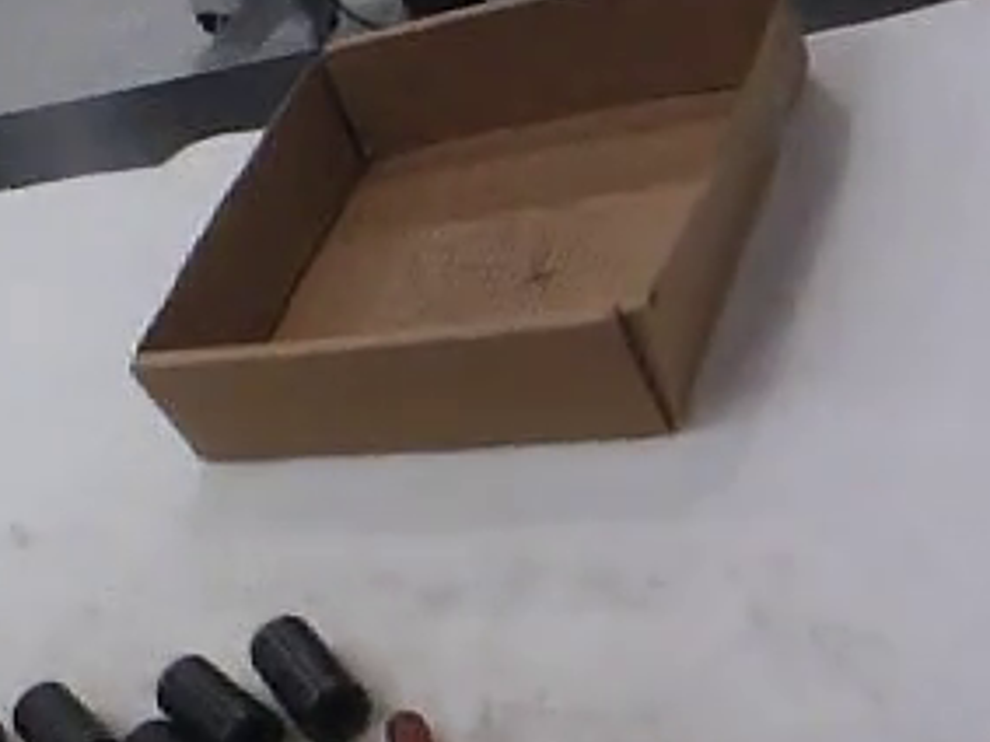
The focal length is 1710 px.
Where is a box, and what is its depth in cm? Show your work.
Location: (474, 243)
Edge pixels: (160, 310), (772, 174)
Size in the image = √((772 − 160)² + (310 − 174)²) = 627 px
Physical size ≈ 17.2 cm
Depth = focal length × physical size ÷ size in the image = 1710 × 17.2 ÷ 627 = 46.9 cm
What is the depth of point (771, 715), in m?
0.34
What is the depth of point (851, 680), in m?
0.34
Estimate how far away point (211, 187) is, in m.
0.60
